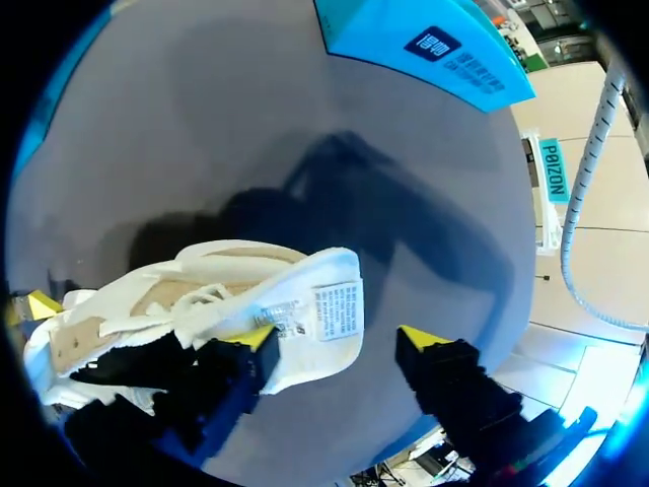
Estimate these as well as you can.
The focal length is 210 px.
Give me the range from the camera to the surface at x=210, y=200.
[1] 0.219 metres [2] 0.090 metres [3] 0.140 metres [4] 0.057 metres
3
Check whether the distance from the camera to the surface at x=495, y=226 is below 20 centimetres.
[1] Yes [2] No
2
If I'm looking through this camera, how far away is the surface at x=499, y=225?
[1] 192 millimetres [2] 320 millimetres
2
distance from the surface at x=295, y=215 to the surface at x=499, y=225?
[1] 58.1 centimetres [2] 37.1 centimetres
2
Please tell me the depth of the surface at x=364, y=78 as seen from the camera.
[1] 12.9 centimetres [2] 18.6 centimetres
2
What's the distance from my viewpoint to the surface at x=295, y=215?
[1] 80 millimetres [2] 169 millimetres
2
